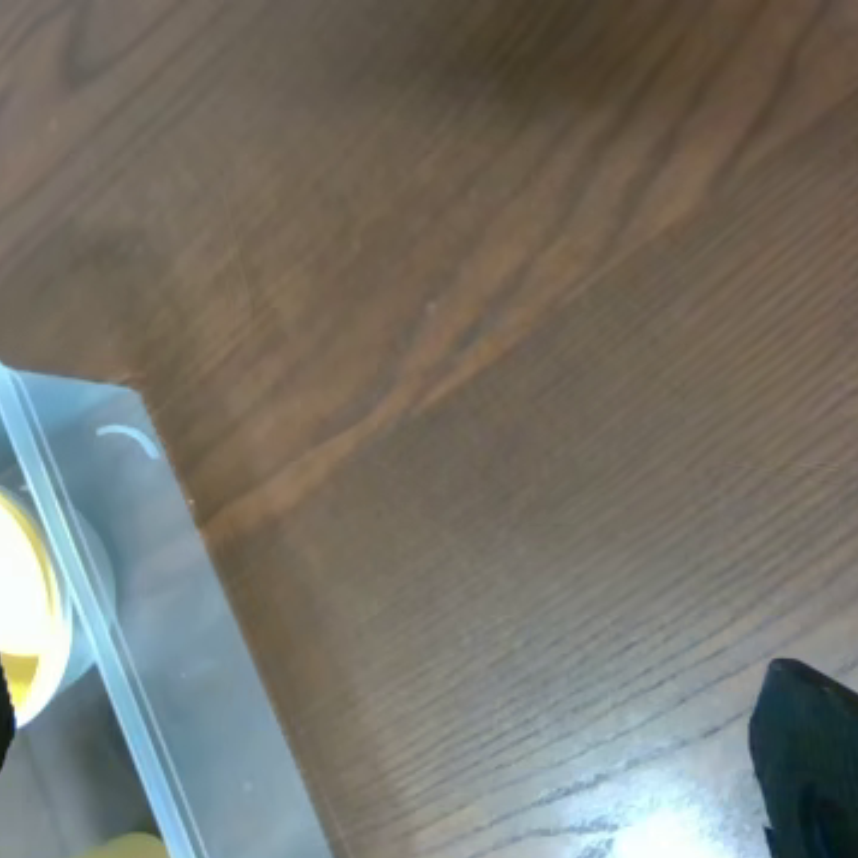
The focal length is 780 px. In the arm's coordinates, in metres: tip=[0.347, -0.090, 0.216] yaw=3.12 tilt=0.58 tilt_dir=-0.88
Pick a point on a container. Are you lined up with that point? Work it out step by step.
Container: pixel (155, 755)
Where the gripper would land: (604, 520)
Error right in the picture ≈ -0.141 m
Error up in the picture ≈ -0.080 m
Picture right, in the arm's axes = (cos(yaw), sin(yaw)) = (cos(3.12), sin(3.12)) = (-1.000, 0.022)
Picture up, in the arm's axes = (-sin(yaw), cos(yaw)) = (-0.022, -1.000)
Move = error right * picture right + error up * picture up = -0.141 * (-1.000, 0.022) + (-0.080) * (-0.022, -1.000) = (0.143, 0.077) m
New position = tip + move = (0.347, -0.090) + (0.143, 0.077) = (0.490, -0.013) m
Distance to move = sqrt(0.143^2 + 0.077^2) = 0.162 m
Lined up (within 0.02 m)? 0.162 >= 0.02, so no
